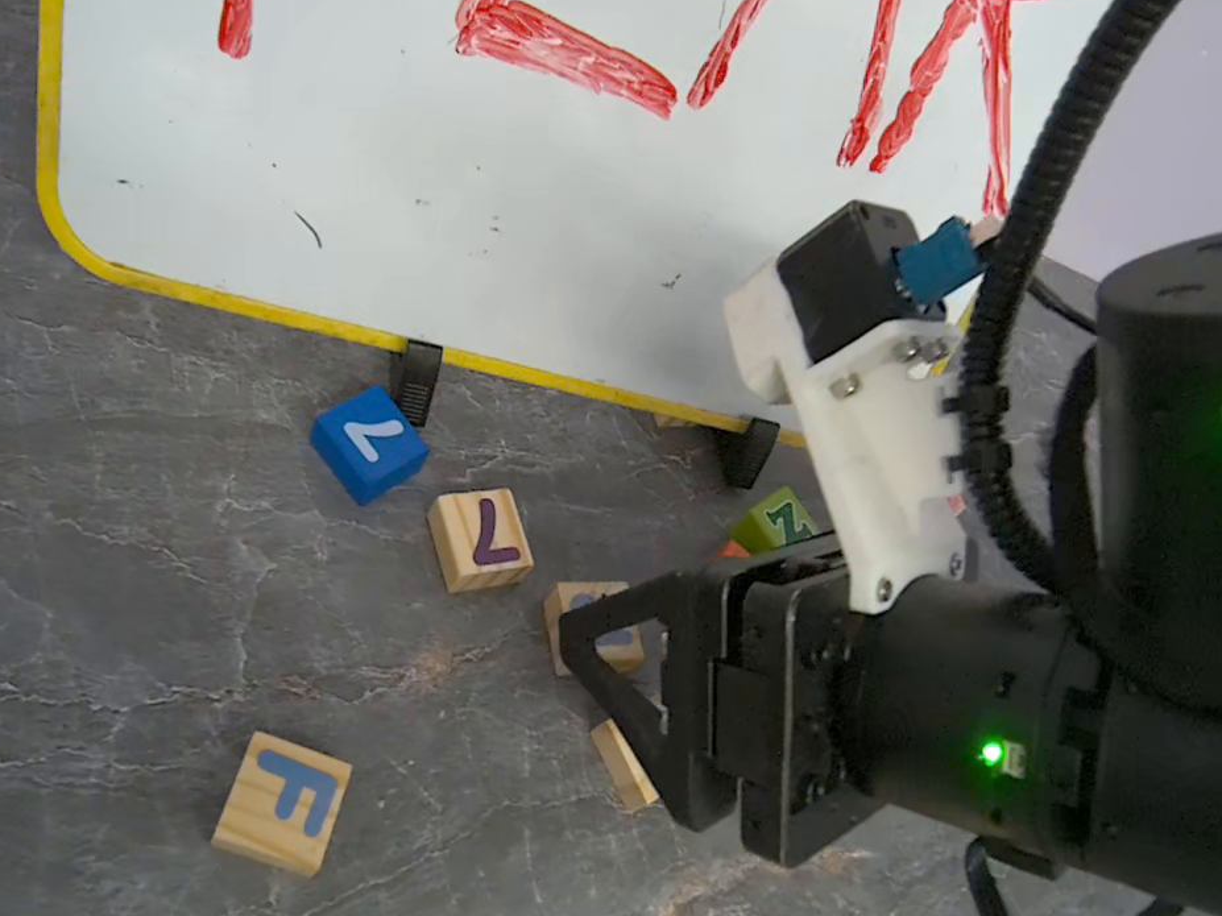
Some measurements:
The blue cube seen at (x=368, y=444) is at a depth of 0.315 meters.
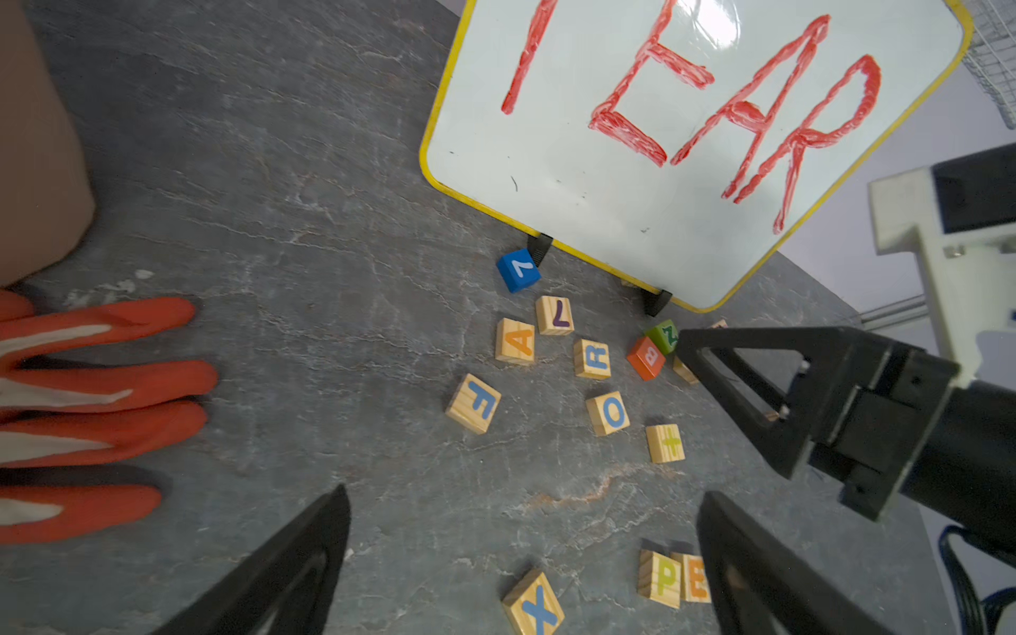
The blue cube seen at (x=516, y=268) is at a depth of 0.321 meters.
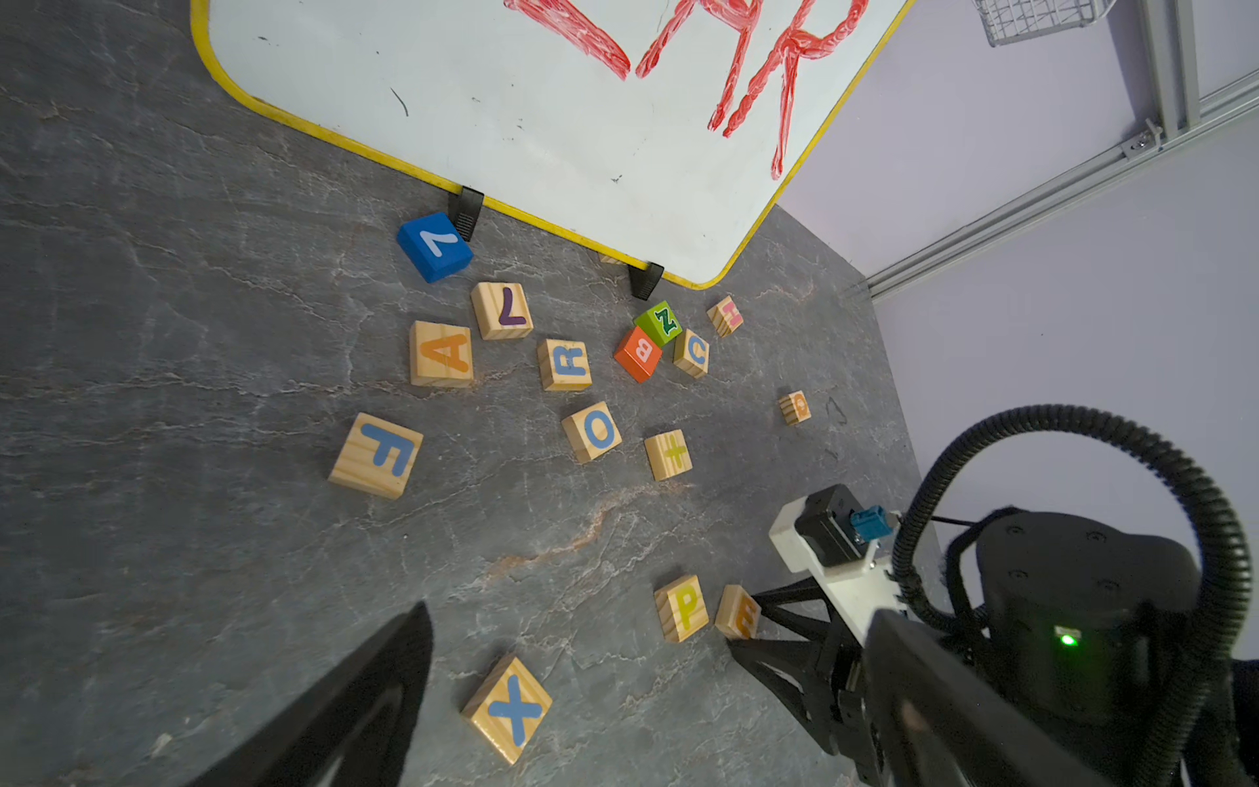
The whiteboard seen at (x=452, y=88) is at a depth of 0.244 meters.
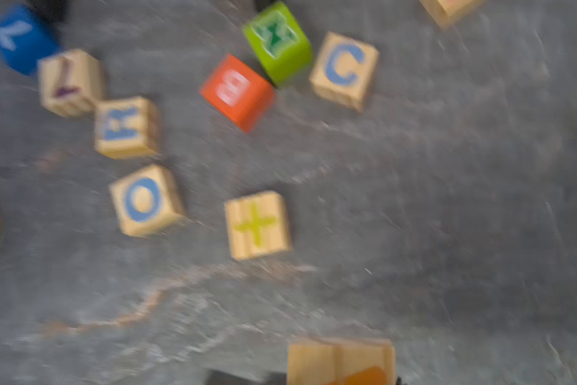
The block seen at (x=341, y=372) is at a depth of 0.084 meters.
